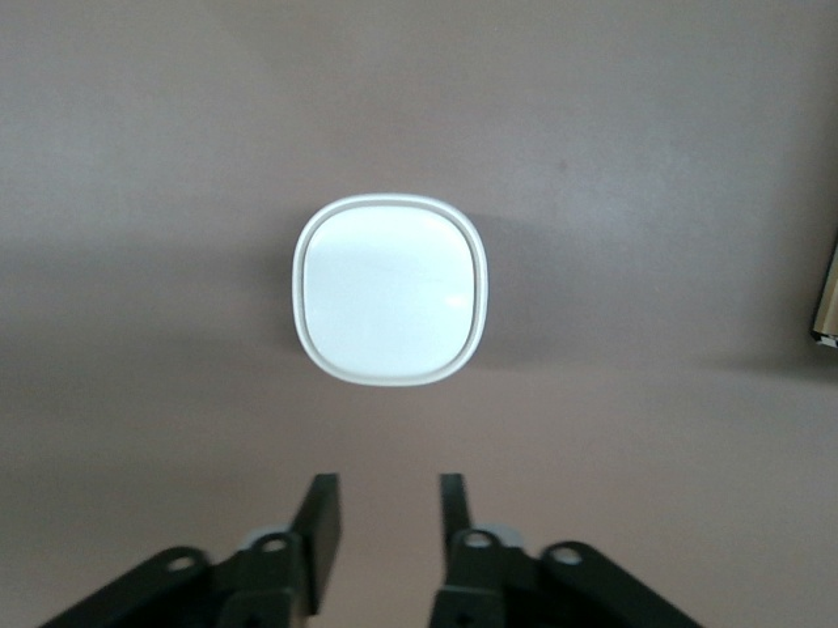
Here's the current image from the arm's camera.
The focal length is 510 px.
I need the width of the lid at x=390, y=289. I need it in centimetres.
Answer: approx. 13.2 centimeters
